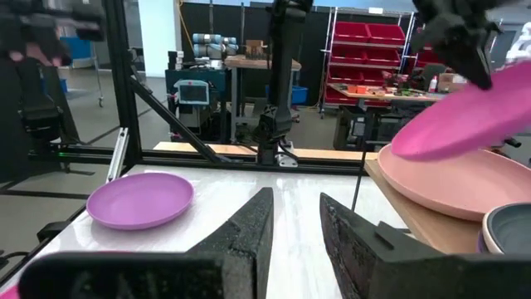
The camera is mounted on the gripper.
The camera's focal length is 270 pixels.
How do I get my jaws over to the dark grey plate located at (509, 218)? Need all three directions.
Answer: right by 208 millimetres, down by 85 millimetres, forward by 106 millimetres
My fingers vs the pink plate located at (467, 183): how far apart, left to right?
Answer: right by 280 millimetres
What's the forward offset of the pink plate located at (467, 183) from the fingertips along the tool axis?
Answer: 247 millimetres
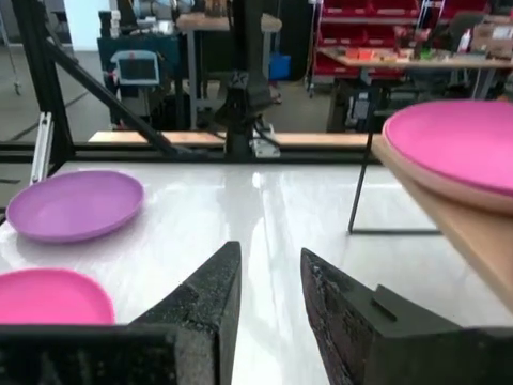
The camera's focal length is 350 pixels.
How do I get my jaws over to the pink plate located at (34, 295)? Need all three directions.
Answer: left by 222 millimetres, down by 174 millimetres, forward by 210 millimetres
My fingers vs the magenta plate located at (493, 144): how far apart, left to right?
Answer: right by 243 millimetres
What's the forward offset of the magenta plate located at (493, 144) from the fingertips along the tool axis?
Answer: 233 millimetres
